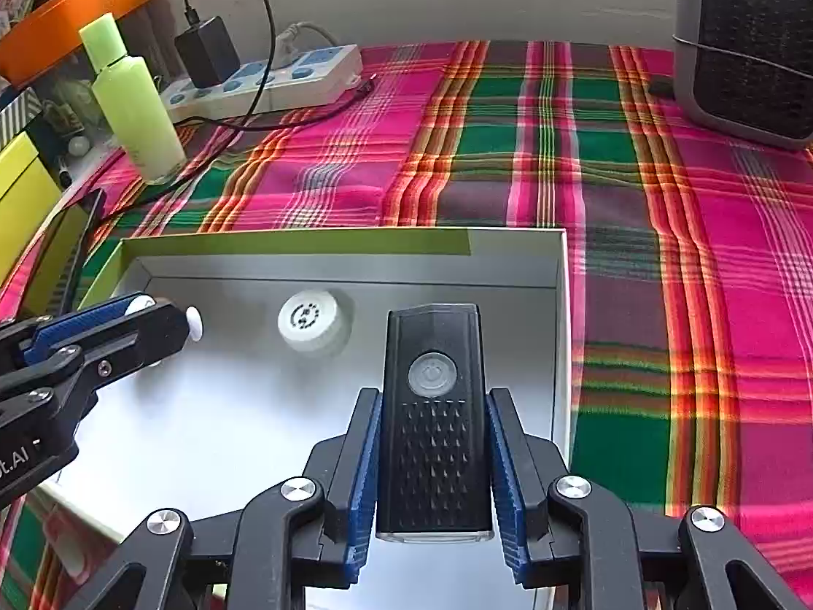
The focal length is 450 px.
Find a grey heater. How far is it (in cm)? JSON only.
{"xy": [758, 20], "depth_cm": 17.3}
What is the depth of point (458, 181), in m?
0.247
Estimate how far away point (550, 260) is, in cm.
17.5
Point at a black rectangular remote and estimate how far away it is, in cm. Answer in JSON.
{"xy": [434, 447], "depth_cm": 10.4}
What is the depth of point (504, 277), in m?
0.187
